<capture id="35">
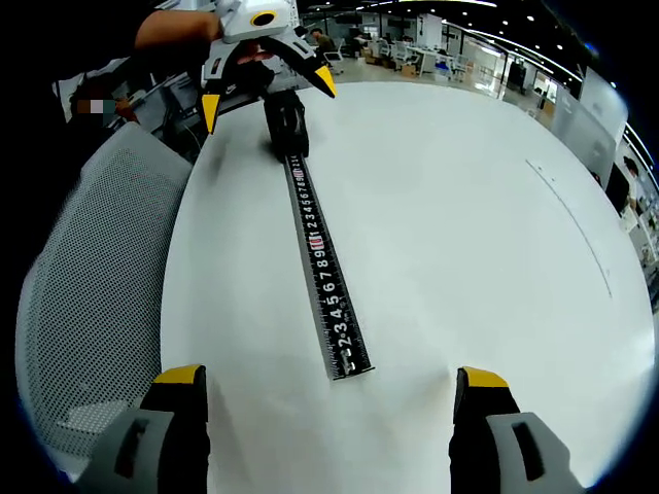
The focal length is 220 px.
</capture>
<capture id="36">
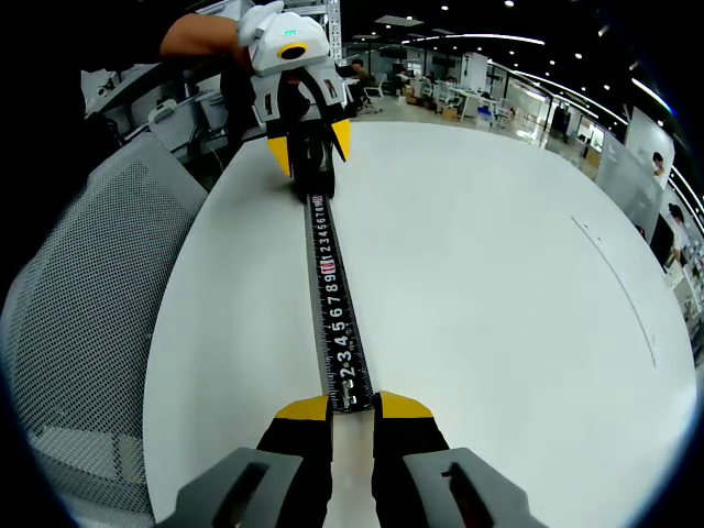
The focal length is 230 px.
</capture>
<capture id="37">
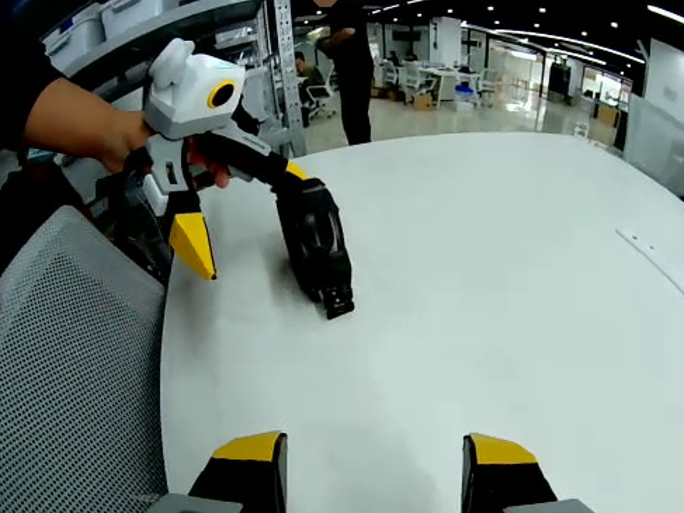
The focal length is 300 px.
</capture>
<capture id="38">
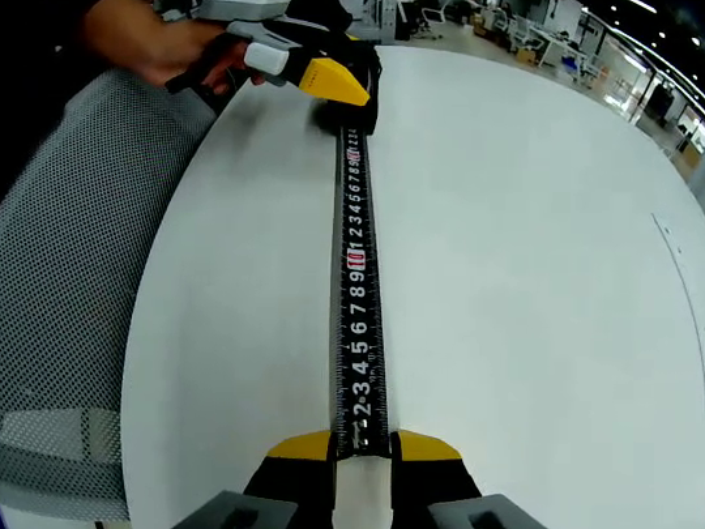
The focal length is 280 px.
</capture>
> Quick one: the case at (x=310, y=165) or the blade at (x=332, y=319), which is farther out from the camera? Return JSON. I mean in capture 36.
{"value": "case"}
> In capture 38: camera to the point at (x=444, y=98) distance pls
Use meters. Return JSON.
{"value_m": 0.281}
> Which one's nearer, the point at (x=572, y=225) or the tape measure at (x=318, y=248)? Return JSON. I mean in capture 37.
{"value": "tape measure at (x=318, y=248)"}
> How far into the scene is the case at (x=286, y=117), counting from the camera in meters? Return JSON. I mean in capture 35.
{"value_m": 0.213}
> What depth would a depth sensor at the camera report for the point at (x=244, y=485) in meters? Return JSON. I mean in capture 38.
{"value_m": 0.103}
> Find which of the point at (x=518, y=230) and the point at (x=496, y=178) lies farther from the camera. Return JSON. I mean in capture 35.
{"value": "point at (x=496, y=178)"}
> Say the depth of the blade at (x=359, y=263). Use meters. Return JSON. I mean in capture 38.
{"value_m": 0.152}
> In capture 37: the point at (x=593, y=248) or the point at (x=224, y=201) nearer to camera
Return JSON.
{"value": "point at (x=593, y=248)"}
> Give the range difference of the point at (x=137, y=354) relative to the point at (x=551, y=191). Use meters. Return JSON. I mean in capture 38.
{"value_m": -0.063}
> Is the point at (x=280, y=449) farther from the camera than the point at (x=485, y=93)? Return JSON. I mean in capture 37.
{"value": false}
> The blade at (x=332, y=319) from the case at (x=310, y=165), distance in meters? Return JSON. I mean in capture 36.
{"value_m": 0.170}
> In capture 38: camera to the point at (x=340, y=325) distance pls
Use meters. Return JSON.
{"value_m": 0.124}
